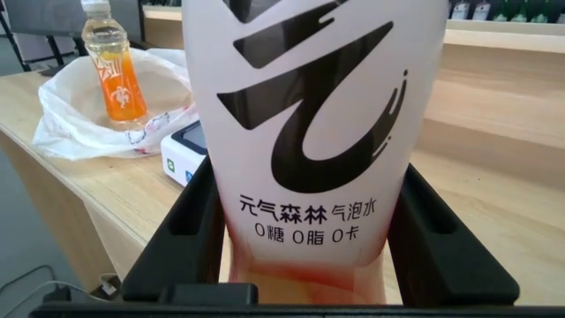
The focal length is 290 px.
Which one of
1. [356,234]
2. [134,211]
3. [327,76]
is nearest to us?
[327,76]

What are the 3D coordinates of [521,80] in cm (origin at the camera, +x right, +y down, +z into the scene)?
(37.8, -12.4, 45.2)

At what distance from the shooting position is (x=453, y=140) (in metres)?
0.50

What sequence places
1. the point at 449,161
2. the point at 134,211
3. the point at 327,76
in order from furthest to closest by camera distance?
1. the point at 449,161
2. the point at 134,211
3. the point at 327,76

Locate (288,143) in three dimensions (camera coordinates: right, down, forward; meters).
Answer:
(0.002, -0.004, 0.068)

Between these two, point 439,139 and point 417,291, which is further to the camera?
point 439,139

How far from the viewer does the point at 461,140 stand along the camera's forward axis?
0.50 meters

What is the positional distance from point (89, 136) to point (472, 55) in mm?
641

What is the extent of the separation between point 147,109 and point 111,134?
0.536ft

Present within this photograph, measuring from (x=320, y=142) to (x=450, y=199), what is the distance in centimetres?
37.8

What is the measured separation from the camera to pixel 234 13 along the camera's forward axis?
5.7 cm

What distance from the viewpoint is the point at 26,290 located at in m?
1.36

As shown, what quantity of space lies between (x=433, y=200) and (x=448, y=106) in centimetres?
52.5

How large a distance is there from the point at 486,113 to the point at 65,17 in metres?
1.13

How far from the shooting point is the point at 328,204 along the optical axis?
76 mm

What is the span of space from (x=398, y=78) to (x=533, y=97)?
545 millimetres

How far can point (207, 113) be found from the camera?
74 millimetres

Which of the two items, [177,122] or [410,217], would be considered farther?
[177,122]

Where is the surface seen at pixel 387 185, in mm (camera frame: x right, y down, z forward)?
(29, 7, 79)

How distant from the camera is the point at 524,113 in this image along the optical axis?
0.47 m

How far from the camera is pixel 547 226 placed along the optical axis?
33.1cm

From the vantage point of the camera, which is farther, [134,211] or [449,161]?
[449,161]

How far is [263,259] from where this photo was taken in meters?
0.09
